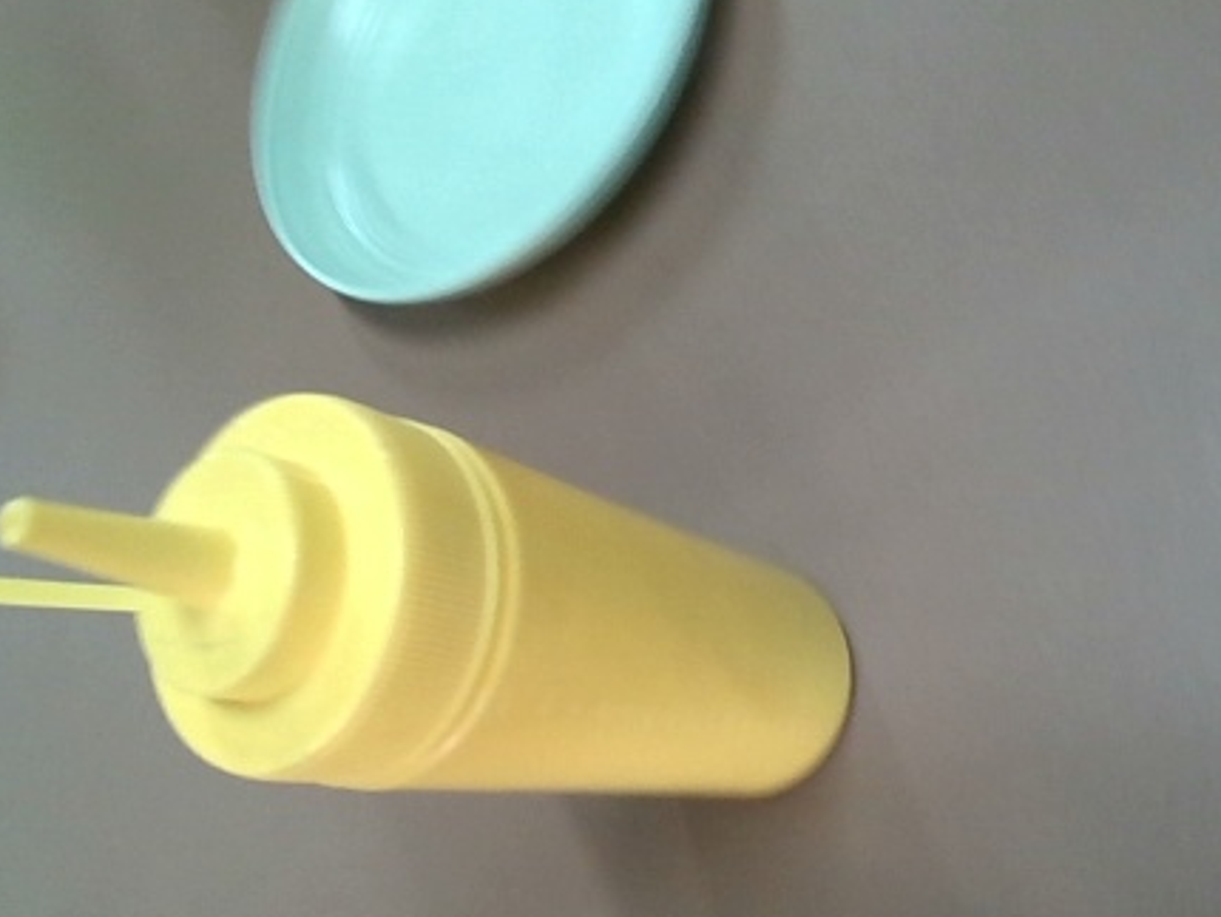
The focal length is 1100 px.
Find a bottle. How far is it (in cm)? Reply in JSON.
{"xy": [489, 640], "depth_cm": 16.5}
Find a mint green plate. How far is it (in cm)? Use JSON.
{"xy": [472, 86], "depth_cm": 39.3}
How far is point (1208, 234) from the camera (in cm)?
26.1
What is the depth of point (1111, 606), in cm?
25.9
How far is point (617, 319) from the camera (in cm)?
35.0
